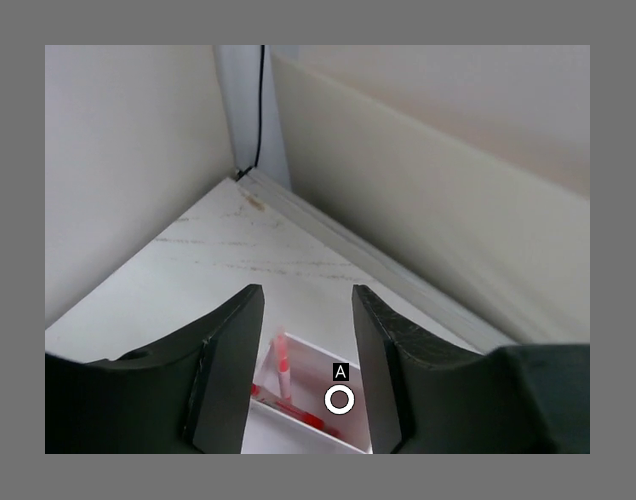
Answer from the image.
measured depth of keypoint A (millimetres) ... 309
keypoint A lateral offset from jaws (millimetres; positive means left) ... -24
